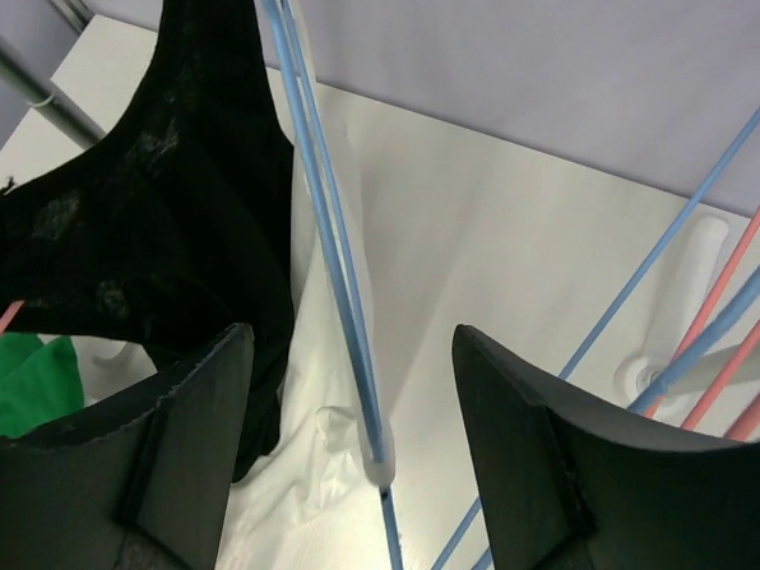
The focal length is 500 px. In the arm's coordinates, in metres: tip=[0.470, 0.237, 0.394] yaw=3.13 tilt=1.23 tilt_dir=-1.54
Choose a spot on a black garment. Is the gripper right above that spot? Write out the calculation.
Black garment: at (152, 244)
Going straight down, the gripper lands at: (405, 417)
Offset right in the image ≈ -0.147 m
Offset up in the image ≈ 0.094 m
Image right, in the arm's axes = (cos(yaw), sin(yaw)) = (cos(3.13), sin(3.13)) = (-1.000, 0.012)
Image up, in the arm's axes = (-sin(yaw), cos(yaw)) = (-0.012, -1.000)
Move = offset right * image right + offset up * image up = -0.147 * (-1.000, 0.012) + 0.094 * (-0.012, -1.000) = (0.146, -0.096) m
New position = tip + move = (0.470, 0.237) + (0.146, -0.096) = (0.616, 0.141) m
Length of the move = sqrt(0.146^2 + (-0.096)^2) = 0.175 m
Lined up (within 0.02 m)? 0.175 >= 0.02, so no
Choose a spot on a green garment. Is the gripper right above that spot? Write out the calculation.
Green garment: at (29, 385)
Going straight down, the gripper lands at: (405, 417)
Offset right in the image ≈ -0.314 m
Offset up in the image ≈ 0.023 m
Image right, in the arm's axes = (cos(yaw), sin(yaw)) = (cos(3.13), sin(3.13)) = (-1.000, 0.012)
Image up, in the arm's axes = (-sin(yaw), cos(yaw)) = (-0.012, -1.000)
Move = offset right * image right + offset up * image up = -0.314 * (-1.000, 0.012) + 0.023 * (-0.012, -1.000) = (0.314, -0.027) m
New position = tip + move = (0.470, 0.237) + (0.314, -0.027) = (0.784, 0.210) m
Length of the move = sqrt(0.314^2 + (-0.027)^2) = 0.315 m
Lined up (within 0.02 m)? 0.315 >= 0.02, so no
